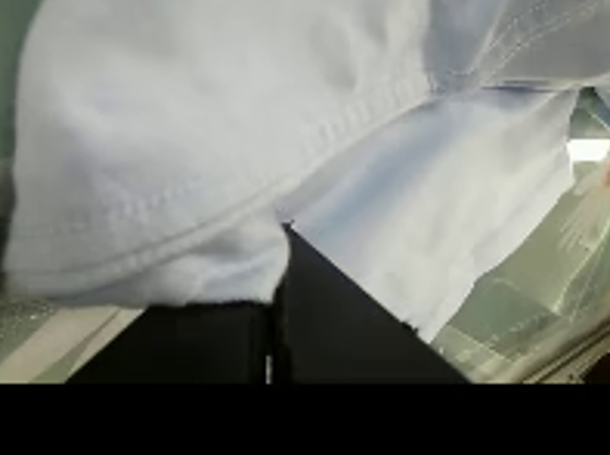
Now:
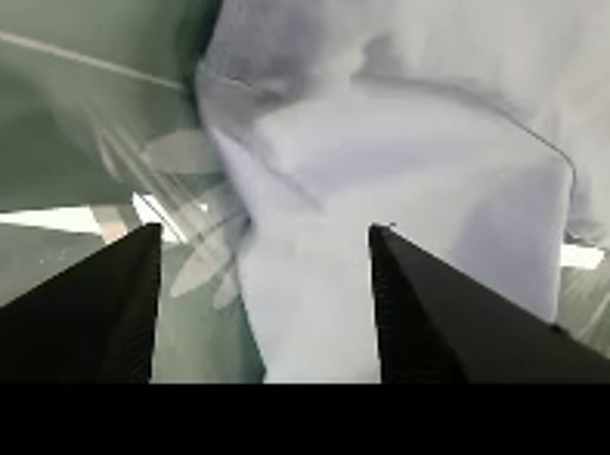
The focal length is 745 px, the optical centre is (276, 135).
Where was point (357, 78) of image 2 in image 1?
moved
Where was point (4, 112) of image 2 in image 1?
out of view
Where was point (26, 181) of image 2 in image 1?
out of view
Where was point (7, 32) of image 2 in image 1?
out of view
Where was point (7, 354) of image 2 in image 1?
on the gripper
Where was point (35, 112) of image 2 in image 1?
out of view
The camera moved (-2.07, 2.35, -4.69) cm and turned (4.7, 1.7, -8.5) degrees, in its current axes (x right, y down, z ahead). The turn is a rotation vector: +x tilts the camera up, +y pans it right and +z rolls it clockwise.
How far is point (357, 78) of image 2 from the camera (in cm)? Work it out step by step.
Same point in image 1: it moved, so can't triangulate
Depth by eye ≈ 20.9 cm
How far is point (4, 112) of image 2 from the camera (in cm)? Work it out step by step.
Same point in image 1: out of view, so can't triangulate
Depth by eye ≈ 14.7 cm
